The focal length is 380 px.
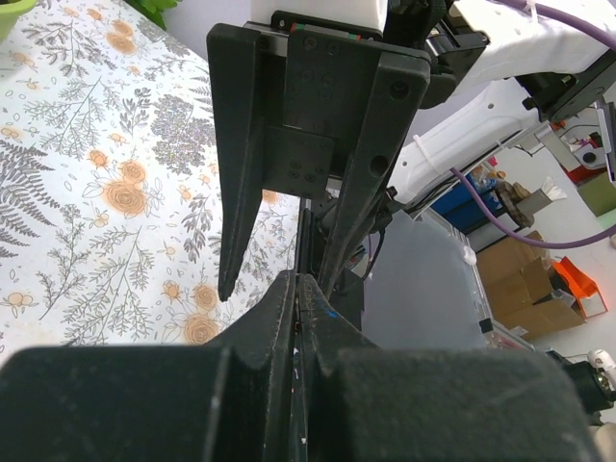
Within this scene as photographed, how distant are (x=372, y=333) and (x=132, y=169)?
1.335 ft

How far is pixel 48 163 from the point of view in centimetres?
38.1

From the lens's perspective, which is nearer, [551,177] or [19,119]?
[19,119]

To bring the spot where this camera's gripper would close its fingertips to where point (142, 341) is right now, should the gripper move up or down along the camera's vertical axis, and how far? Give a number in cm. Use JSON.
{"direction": "down", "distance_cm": 8.1}

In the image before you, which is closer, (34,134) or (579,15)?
(579,15)

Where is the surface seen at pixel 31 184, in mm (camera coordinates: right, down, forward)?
(-259, -48, 358)

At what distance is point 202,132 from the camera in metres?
0.563

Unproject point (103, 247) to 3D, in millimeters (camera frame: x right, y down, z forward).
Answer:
(-196, 13, 372)

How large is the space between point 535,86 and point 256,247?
0.383 metres

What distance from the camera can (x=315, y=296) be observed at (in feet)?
0.370

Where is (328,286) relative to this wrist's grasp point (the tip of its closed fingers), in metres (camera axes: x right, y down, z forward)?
(0.015, 0.007, 0.031)

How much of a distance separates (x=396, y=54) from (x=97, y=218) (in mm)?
344

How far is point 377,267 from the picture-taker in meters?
0.685

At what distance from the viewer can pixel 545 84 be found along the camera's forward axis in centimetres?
41.0

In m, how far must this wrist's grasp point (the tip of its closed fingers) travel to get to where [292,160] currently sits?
0.084

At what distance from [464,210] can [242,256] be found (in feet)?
8.307

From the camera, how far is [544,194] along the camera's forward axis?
2231 mm

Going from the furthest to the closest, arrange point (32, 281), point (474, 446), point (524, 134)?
point (524, 134) > point (32, 281) > point (474, 446)

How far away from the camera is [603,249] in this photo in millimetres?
2109

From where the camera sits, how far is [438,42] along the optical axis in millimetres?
260

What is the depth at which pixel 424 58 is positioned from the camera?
0.151 m

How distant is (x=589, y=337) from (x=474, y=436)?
8.297 ft

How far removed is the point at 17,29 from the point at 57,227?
10.77 inches

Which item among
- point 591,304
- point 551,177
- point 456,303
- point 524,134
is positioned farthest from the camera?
point 551,177

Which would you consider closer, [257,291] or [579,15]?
[579,15]

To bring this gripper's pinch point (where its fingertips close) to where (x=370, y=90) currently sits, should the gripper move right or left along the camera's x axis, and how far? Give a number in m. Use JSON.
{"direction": "right", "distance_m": 0.032}

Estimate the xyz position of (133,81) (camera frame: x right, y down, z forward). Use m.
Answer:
(-0.234, -0.215, 0.525)
